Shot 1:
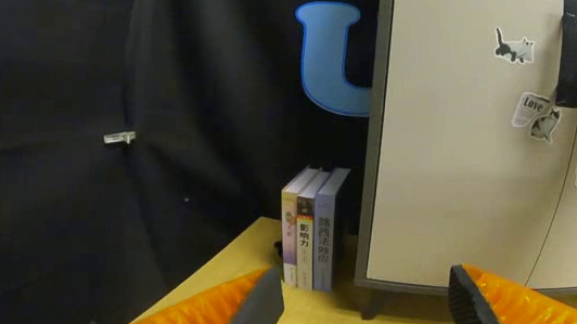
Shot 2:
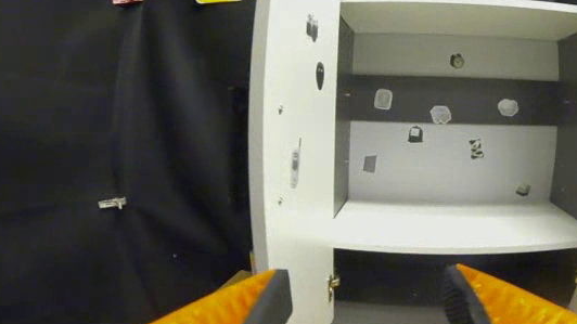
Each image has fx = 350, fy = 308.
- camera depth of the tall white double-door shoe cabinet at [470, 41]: 25.5 in
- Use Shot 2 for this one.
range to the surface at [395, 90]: 28.6 in
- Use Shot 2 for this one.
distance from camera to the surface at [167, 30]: 34.9 in
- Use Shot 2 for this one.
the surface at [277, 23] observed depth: 11.7 in
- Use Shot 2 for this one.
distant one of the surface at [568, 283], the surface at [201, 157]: the surface at [201, 157]
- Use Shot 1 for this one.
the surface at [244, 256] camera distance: 31.0 in
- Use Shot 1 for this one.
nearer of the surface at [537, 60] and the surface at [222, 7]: the surface at [537, 60]
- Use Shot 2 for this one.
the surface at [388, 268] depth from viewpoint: 29.9 in
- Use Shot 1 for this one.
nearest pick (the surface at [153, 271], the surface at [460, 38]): the surface at [460, 38]
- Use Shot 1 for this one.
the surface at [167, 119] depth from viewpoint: 37.9 in
